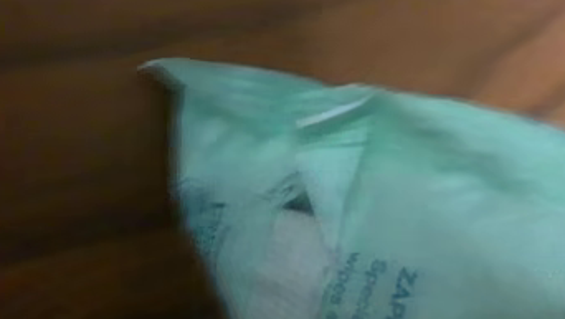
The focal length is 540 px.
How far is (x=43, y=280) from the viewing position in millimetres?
84

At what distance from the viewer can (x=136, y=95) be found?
0.090 metres

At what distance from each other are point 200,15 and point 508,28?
0.299 ft

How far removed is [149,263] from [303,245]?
27 mm

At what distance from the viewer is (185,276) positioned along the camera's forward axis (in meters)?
0.097

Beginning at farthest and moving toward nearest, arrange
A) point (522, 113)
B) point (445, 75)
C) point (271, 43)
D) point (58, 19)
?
point (522, 113) → point (445, 75) → point (271, 43) → point (58, 19)

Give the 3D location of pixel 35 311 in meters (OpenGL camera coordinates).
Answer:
(-0.038, -0.024, -0.084)

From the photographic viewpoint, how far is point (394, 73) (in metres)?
0.122

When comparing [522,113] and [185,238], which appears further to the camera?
[522,113]

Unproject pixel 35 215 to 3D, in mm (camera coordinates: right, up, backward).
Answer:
(-37, -9, -83)

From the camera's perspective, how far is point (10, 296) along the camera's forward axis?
82mm

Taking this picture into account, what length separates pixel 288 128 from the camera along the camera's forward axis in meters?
0.100

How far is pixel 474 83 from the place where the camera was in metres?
0.140

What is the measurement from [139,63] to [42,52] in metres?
0.015

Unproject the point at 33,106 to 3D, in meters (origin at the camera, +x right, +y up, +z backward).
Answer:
(-0.036, 0.008, -0.082)

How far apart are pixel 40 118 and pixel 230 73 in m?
0.032

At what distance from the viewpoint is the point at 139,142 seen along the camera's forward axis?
0.091 metres

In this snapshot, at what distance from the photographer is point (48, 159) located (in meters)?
0.084

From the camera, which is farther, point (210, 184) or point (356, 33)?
point (356, 33)

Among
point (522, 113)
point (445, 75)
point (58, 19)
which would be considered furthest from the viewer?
point (522, 113)

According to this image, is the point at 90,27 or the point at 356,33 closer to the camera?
the point at 90,27
